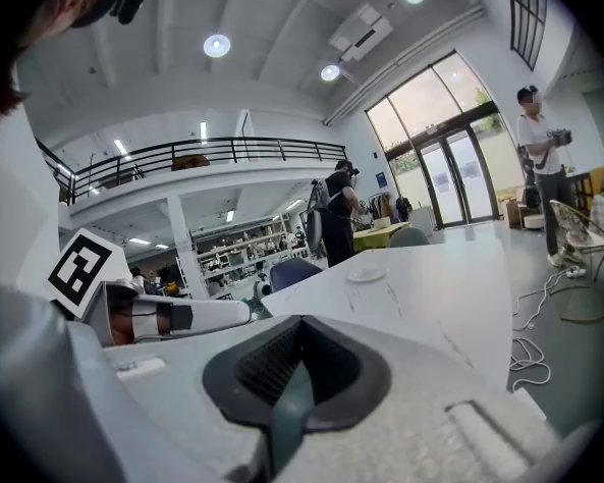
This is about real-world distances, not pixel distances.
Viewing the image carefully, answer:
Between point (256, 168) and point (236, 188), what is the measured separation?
56.0 centimetres

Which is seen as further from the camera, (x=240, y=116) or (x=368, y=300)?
(x=240, y=116)

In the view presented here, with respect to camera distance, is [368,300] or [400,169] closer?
[368,300]

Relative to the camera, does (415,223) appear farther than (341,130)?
No

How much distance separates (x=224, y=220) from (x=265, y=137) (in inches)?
101.97

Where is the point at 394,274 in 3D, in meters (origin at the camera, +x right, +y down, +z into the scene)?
(0.293, 0.106, 0.441)

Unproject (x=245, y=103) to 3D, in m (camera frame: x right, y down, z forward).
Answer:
(-1.570, -3.855, 3.296)

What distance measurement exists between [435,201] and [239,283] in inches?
200.09

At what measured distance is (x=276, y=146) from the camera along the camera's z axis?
3.449 meters

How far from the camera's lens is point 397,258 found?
569mm

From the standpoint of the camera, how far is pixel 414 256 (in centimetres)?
52.3

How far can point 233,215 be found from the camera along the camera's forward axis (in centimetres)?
461.7

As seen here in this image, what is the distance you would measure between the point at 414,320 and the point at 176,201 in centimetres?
324.1

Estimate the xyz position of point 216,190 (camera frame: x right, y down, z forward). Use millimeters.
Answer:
(-1658, -993, 2681)

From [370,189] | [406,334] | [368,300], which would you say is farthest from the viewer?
[370,189]

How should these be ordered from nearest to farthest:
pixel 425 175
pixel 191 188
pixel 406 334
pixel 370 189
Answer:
pixel 406 334
pixel 191 188
pixel 425 175
pixel 370 189

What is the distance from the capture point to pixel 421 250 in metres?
0.556

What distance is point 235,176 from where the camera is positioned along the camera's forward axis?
2768mm

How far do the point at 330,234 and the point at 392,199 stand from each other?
347.7 cm

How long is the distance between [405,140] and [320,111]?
118.21 inches

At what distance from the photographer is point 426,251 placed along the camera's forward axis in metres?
0.525

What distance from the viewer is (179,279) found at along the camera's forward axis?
5236mm

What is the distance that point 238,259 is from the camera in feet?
9.460
